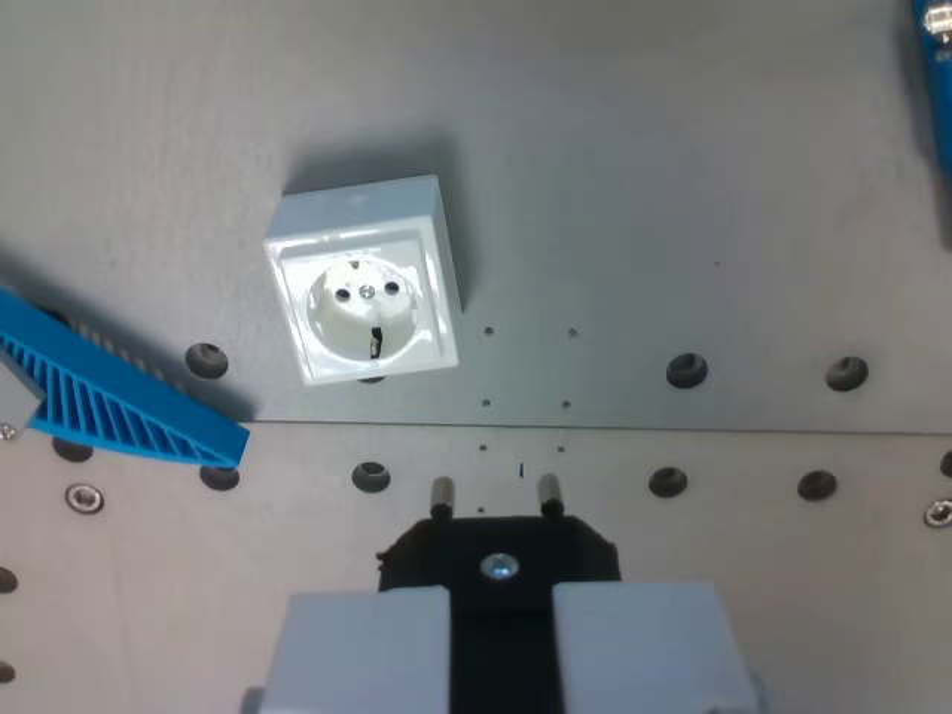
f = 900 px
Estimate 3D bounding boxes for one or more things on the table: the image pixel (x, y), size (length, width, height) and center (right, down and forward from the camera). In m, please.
- white power socket: [366, 281]; [0.063, 0.062, 0.052]; [-0.039, -0.032, 0.349] m

